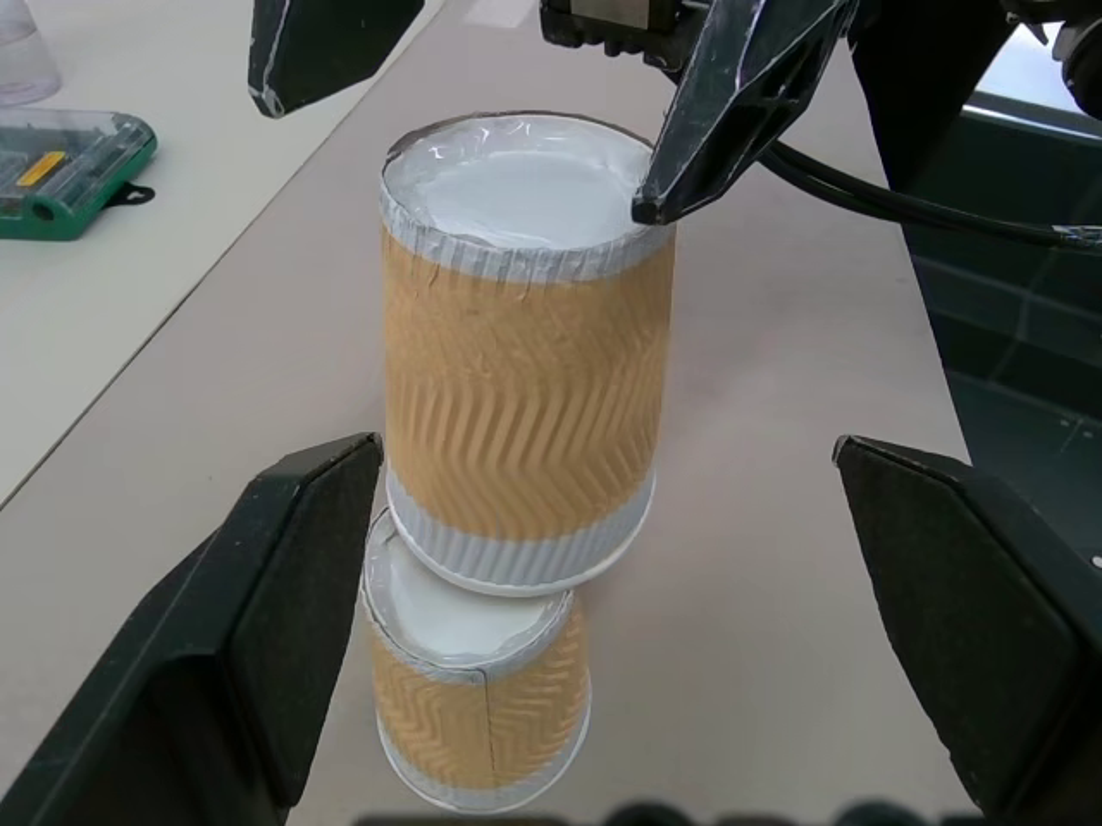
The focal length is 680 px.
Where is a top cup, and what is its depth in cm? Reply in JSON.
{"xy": [529, 291], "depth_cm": 10.7}
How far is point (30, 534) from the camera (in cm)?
26.0
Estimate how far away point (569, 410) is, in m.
0.121
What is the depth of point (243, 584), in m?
0.062
